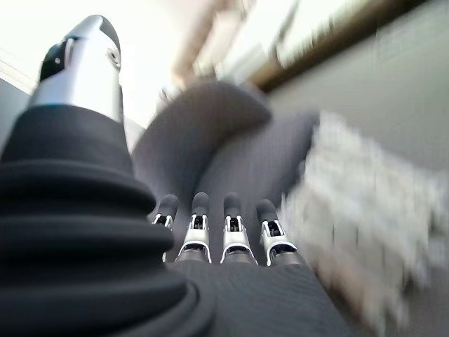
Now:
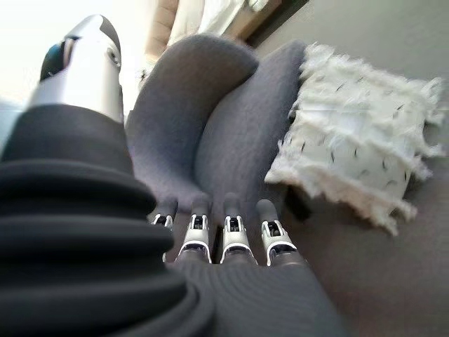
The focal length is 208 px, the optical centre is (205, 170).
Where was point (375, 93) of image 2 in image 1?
[383, 176]
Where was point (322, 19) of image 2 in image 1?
[341, 84]
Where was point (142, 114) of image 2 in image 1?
[153, 134]
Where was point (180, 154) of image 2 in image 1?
[181, 181]
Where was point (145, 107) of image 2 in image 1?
[159, 128]
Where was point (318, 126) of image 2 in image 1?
[322, 192]
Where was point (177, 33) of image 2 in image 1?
[204, 63]
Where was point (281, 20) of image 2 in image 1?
[302, 75]
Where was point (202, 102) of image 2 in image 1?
[213, 136]
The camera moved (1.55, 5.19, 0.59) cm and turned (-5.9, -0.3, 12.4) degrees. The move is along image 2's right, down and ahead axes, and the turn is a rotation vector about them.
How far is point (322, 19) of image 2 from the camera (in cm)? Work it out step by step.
Same point in image 1: (341, 84)
Lens distortion: small
Without the rotation = (341, 84) rotated by (5.9, 0.3, -12.4) degrees = (325, 28)
Shift in y = 28 − 19 = 9 px, too small to triangulate
Depth by eye ≈ 110.7 cm
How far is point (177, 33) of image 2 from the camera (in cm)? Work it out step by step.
Same point in image 1: (204, 63)
Lens distortion: small
Without the rotation = (204, 63) rotated by (5.9, 0.3, -12.4) degrees = (178, 37)
Shift in y = 37 − 33 = 4 px, too small to triangulate
Depth by eye ≈ 224.3 cm
